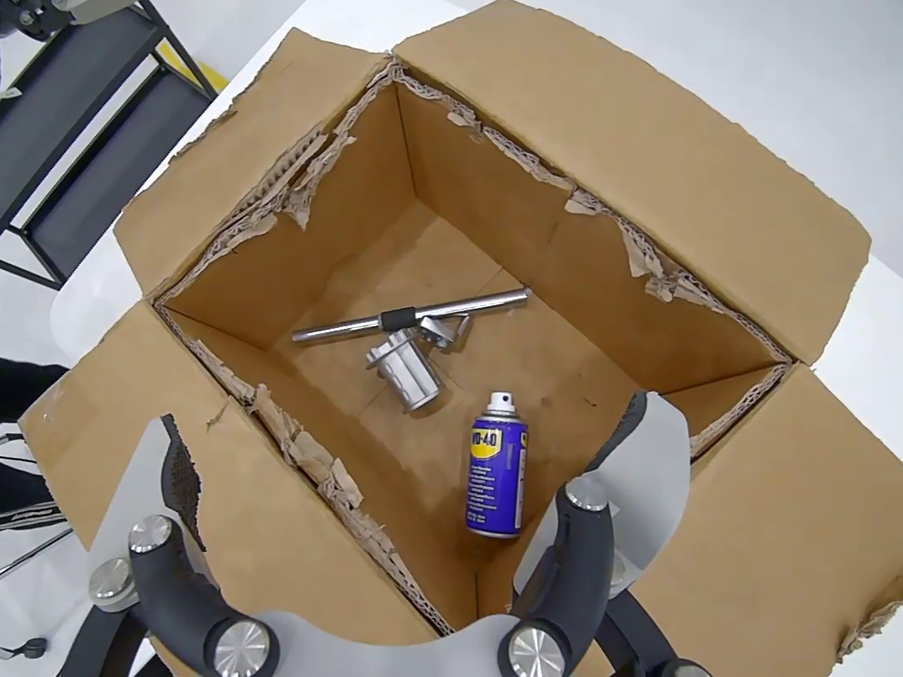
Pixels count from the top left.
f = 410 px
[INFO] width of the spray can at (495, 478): 4.5 cm.
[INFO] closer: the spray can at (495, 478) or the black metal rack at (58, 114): The spray can.
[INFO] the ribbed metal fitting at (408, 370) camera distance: 34.4 cm.
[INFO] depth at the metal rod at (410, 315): 37.5 cm.
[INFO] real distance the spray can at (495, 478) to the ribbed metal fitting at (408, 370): 11.3 cm.
